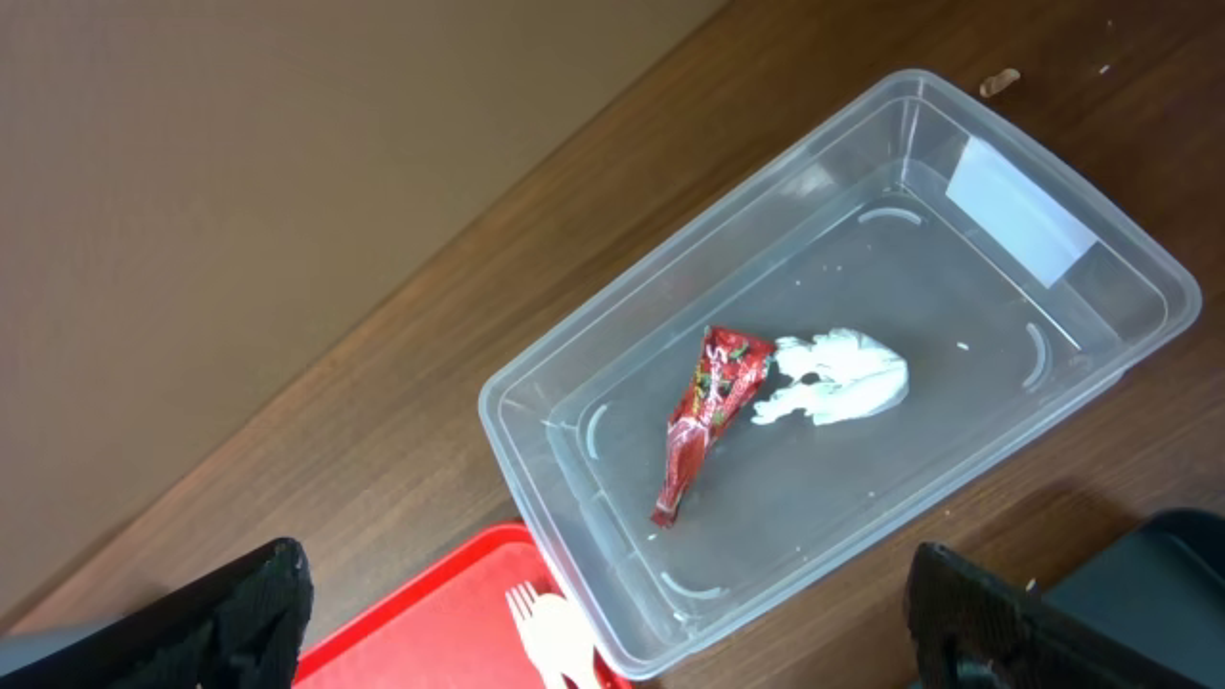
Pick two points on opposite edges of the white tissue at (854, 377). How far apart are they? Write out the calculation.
Actual size ≈ 7.3 cm
Edge pixels: (785, 377), (908, 377)
Size in the image = 908 − 785 = 123 px
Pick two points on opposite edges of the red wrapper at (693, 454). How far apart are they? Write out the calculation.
Actual size ≈ 13.3 cm
Edge pixels: (664, 526), (743, 336)
Size in the image = √((743 − 664)² + (526 − 336)²) = 206 px
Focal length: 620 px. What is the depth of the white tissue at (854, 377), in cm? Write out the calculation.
Distance from the camera = focal length × actual size ÷ size in the image = 620 × 7.3 ÷ 123 = 36.8 cm
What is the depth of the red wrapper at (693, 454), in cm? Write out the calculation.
Distance from the camera = focal length × actual size ÷ size in the image = 620 × 13.3 ÷ 206 = 40.0 cm
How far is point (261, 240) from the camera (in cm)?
44.3
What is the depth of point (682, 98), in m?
0.503
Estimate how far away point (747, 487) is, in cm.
39.8
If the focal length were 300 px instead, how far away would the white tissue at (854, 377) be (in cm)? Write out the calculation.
Distance from the camera = focal length × actual size ÷ size in the image = 300 × 7.3 ÷ 123 = 17.8 cm
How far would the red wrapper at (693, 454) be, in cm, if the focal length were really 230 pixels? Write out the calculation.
Distance from the camera = focal length × actual size ÷ size in the image = 230 × 13.3 ÷ 206 = 14.8 cm
